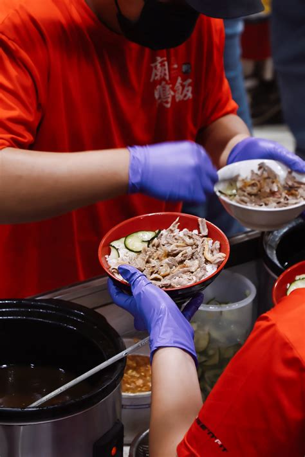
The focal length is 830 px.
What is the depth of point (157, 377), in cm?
93.7
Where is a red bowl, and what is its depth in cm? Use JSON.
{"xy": [163, 224], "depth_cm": 117.5}
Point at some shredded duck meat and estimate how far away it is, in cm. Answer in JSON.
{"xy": [175, 257], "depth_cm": 111.2}
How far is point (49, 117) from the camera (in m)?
1.235
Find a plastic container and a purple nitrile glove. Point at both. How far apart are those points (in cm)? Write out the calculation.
Plastic container: at (221, 325), depth ≈ 116.3 cm
Purple nitrile glove: at (156, 312), depth ≈ 98.8 cm
Offset across the image ≈ 10.0 cm
Depth offset = 116.3 - 98.8 = 17.5 cm
Distance = sqrt(offset across the image^2 + depth offset^2) = sqrt(10.0^2 + 17.5^2) = 20.2 cm
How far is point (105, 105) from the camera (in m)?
1.273
